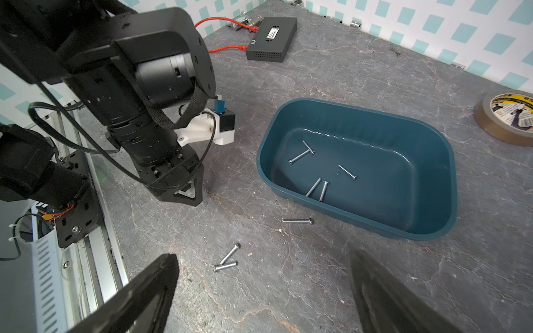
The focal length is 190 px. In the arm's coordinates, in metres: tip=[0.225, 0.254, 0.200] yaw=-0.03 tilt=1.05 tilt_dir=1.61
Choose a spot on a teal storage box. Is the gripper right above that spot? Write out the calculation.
Teal storage box: pixel (398, 200)
Spot straight below the gripper: (280, 283)
Error right in the picture ≈ 0.185 m
Error up in the picture ≈ 0.100 m
Picture right, in the arm's axes = (cos(yaw), sin(yaw)) = (cos(-0.03), sin(-0.03)) = (1.000, -0.030)
Picture up, in the arm's axes = (-sin(yaw), cos(yaw)) = (0.030, 1.000)
Move = error right · picture right + error up · picture up = 0.185 · (1.000, -0.030) + 0.100 · (0.030, 1.000) = (0.188, 0.094) m
Target = tip + move = (0.225, 0.254) + (0.188, 0.094) = (0.413, 0.348) m
Distance to move = √(0.188² + 0.094²) = 0.210 m
Lined up (within 0.02 m)? 0.210 ≥ 0.02, so no
